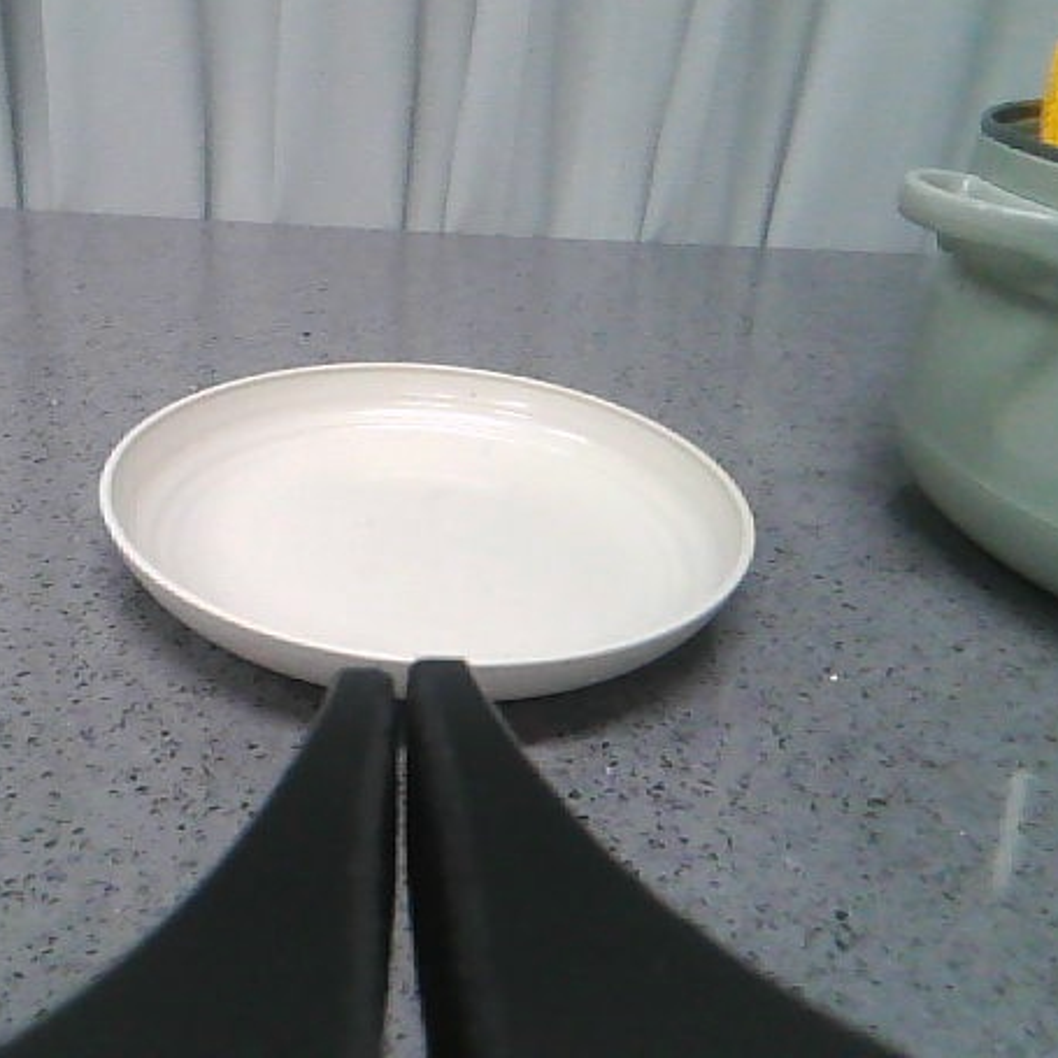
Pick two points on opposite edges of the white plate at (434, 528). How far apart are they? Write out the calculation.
Real size ≈ 18.5 cm
Edge pixels: (99, 502), (751, 554)
Size in the image = √((751 − 99)² + (554 − 502)²) = 654 px
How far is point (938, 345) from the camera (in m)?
0.38
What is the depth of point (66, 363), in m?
0.51
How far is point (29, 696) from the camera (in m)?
0.29
